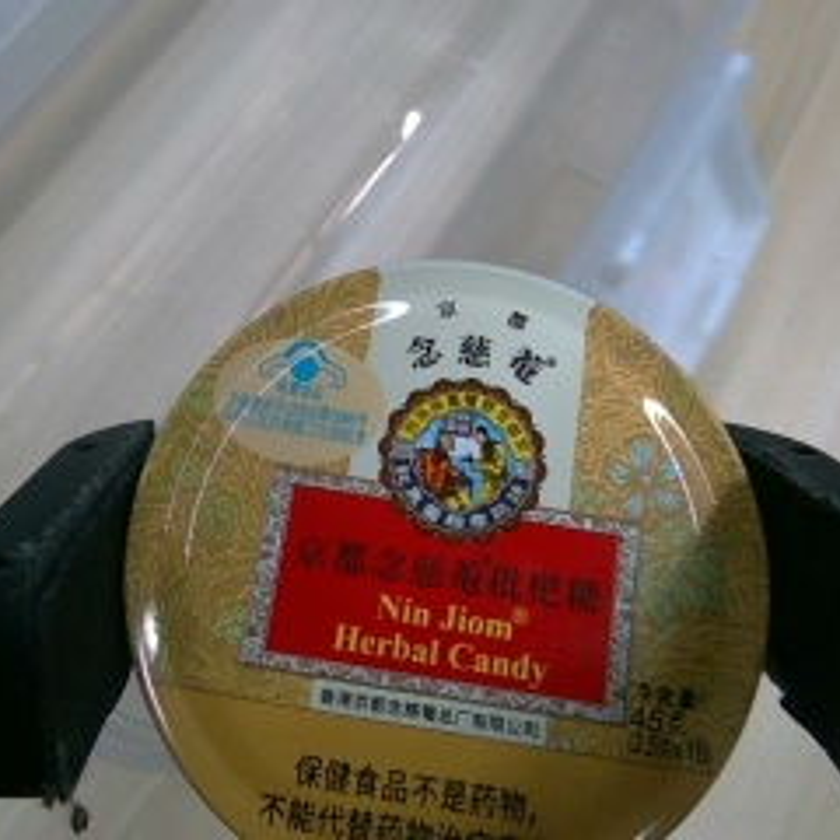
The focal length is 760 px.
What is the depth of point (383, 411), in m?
0.080
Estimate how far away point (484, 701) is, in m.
0.076
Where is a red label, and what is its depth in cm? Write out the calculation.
Pixel: (481, 614)
Opposite edges: (277, 567), (609, 619)
Span in pixels = √((609 - 277)² + (619 - 567)²) = 336 px
Physical span ≈ 3.4 cm
Distance from the camera = focal length · physical span / span in pixels = 760 · 3.4 / 336 = 7.7 cm
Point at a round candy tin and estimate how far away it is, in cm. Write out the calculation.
Pixel: (449, 551)
Opposite edges: (131, 551), (761, 551)
Span in pixels = 761 - 131 = 630 px
Physical span ≈ 6.5 cm
Distance from the camera = focal length · physical span / span in pixels = 760 · 6.5 / 630 = 7.8 cm
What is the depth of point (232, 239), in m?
0.264
